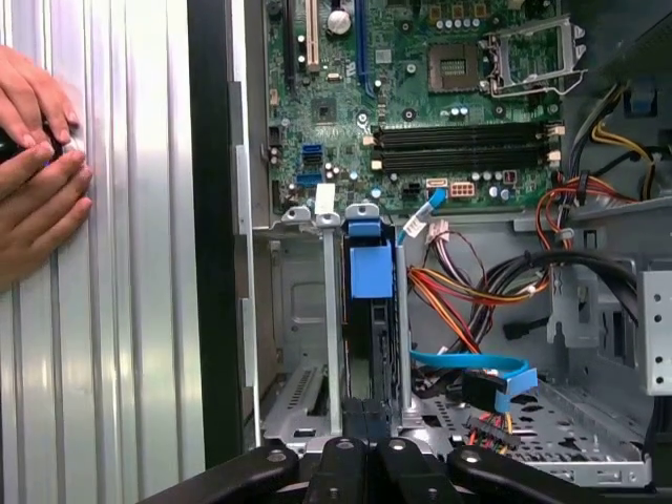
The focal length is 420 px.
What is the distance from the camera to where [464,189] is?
1.114ft

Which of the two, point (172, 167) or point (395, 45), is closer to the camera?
point (395, 45)

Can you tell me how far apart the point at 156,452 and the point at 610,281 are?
1.325 ft

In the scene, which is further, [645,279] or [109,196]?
[109,196]

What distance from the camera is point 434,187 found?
34.4 centimetres

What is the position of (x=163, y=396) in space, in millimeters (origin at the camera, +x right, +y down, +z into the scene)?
(-162, 131, 387)

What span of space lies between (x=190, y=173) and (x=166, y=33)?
13.5cm

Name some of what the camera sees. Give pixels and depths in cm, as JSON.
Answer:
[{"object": "disk", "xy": [370, 348], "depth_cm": 21.8}]

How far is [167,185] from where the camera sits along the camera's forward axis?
385mm

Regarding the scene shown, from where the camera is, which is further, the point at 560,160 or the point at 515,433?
the point at 560,160

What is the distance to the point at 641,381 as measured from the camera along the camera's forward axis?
206 millimetres

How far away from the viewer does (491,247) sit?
1.177 feet

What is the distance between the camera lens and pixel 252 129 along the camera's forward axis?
0.325 metres

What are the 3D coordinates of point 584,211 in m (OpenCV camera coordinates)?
(0.186, -0.034, 0.308)

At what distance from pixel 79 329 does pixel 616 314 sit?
0.481 meters

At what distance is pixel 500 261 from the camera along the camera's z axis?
0.358 m

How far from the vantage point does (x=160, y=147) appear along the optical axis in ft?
1.264

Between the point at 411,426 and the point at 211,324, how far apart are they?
13.6 cm
